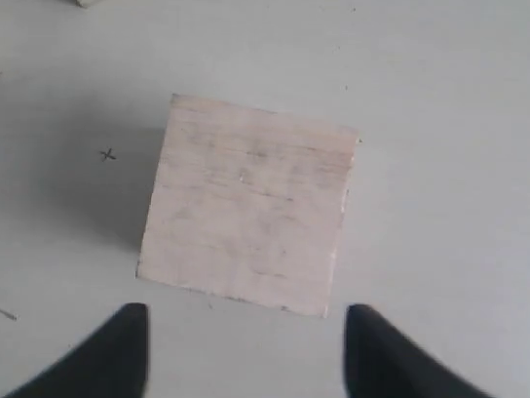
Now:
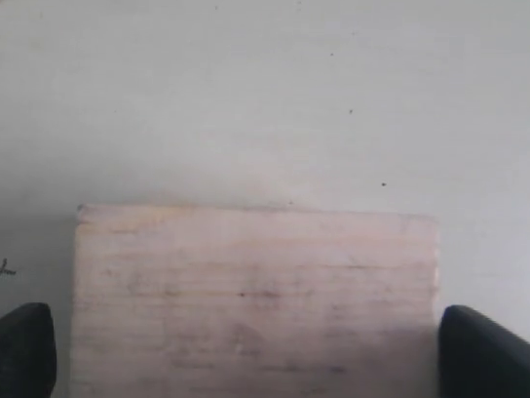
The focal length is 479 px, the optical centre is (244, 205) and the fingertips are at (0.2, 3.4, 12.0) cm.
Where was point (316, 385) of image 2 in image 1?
[277, 205]
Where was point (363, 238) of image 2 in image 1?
[316, 134]
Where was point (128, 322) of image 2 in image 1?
[188, 156]
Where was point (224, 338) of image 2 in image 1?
[234, 173]
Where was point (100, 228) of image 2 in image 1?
[181, 106]
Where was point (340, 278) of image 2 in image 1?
[300, 153]
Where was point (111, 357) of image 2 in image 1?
[177, 171]
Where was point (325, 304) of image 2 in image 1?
[290, 165]
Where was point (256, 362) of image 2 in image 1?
[249, 188]
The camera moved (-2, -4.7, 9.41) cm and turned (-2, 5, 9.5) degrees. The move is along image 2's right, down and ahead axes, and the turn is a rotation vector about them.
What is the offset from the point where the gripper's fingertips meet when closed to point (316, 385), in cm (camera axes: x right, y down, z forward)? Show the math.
Match in image 1: (277, 205)
Lens distortion: small
Corrected for the turn = (277, 205) rotated by (2, -5, -9.5) degrees = (234, 186)
Shift in y = 186 - 385 = -199 px
Pixels from centre = 186 - 205 = -19 px
Depth = (focal length * move down - pixels from centre * move ahead) / shift = (479 * (-4.7) - (-19) * 9.41) / (-199) = (-2251.3 - (-178.79)) / (-199) = -2072.51 / (-199) = 10.4 cm
Right of the camera = (x - centre x) * depth / focal length = (316 - 244) * 10.4 / 479 = 1.6 cm
Down from the camera = (y - centre y) * depth / focal length = (385 - 205) * 10.4 / 479 = 3.9 cm
Offset = (right, down, depth) - fingertips = (1.6, 3.9, 10.4) - (0.2, 3.4, 12.0) = (1.4, 0.5, -1.6) cm
If I closed now, would that point be between the fingertips? yes
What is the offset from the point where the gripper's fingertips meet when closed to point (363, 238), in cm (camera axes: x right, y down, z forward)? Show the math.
Match in image 1: (316, 134)
Lens distortion: small
Corrected for the turn = (316, 134) rotated by (2, -5, -9.5) degrees = (260, 110)
Shift in y = 110 - 238 = -128 px
Pixels from centre = 110 - 205 = -95 px
Depth = (focal length * move down - pixels from centre * move ahead) / shift = (479 * (-4.7) - (-95) * 9.41) / (-128) = (-2251.3 - (-893.95)) / (-128) = -1357.35 / (-128) = 10.6 cm
Right of the camera = (x - centre x) * depth / focal length = (363 - 244) * 10.6 / 479 = 2.6 cm
Down from the camera = (y - centre y) * depth / focal length = (238 - 205) * 10.6 / 479 = 0.7 cm
Offset = (right, down, depth) - fingertips = (2.6, 0.7, 10.6) - (0.2, 3.4, 12.0) = (2.4, -2.7, -1.4) cm
If I closed now, would that point be between the fingertips? no
